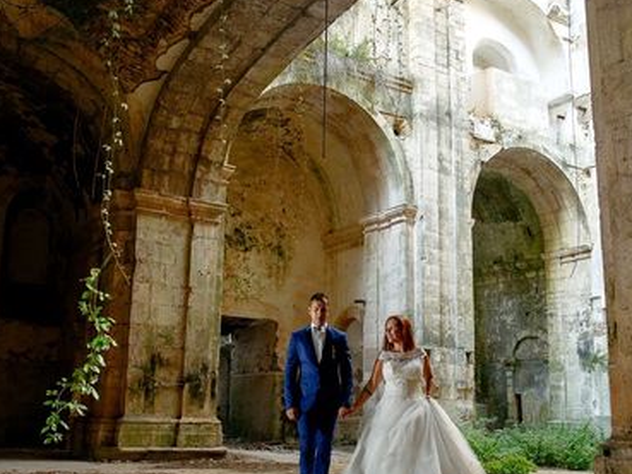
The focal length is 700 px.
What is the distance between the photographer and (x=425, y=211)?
1388 cm

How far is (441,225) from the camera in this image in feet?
46.1

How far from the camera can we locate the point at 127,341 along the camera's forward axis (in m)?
9.17

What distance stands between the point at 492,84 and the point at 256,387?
8851 millimetres

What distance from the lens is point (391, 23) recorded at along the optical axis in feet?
47.6

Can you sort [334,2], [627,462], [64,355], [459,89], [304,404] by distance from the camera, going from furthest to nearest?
[459,89] > [64,355] > [334,2] > [304,404] > [627,462]

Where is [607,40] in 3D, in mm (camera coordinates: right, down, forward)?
(1478, -996, 3653)

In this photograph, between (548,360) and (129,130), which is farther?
(548,360)

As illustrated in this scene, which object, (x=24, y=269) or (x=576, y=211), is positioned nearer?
(x=24, y=269)

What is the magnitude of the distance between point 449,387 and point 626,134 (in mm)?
10449

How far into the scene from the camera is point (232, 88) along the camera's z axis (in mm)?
9673

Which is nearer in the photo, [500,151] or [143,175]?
[143,175]

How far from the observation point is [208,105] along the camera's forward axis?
981cm

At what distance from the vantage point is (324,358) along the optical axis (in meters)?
5.08

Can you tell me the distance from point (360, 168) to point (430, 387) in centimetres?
964

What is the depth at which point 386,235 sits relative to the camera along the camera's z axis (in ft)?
46.3

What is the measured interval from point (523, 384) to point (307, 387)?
1389 centimetres

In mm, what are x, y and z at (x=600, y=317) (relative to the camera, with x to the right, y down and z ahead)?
(6392, 1826, 15792)

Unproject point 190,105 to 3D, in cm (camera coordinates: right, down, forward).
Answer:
(-173, -181, 968)

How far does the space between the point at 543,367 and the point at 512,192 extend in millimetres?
4473

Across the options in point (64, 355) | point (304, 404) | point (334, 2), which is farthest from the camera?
point (64, 355)

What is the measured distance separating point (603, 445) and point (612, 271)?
84cm

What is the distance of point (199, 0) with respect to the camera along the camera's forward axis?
27.5ft
